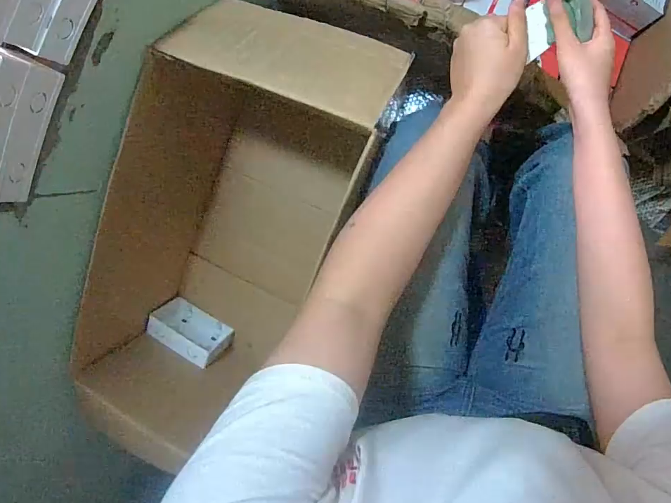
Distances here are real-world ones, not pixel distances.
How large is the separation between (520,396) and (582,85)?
0.331m

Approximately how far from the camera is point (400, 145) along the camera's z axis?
42.6cm

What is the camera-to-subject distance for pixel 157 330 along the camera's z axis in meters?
0.719

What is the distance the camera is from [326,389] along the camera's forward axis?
265mm

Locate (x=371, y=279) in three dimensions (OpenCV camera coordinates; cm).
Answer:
(2.7, 2.2, 32.9)

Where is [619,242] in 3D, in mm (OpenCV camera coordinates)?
(245, -2, 316)

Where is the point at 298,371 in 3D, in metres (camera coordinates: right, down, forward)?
(-0.024, 0.076, 0.268)

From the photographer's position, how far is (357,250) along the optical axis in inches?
12.95

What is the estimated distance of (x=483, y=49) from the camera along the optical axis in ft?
1.161

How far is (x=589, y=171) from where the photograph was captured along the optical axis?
0.336 metres

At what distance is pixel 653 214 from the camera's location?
875 mm

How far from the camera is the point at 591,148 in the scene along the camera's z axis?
1.087 feet

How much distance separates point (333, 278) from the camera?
12.96 inches
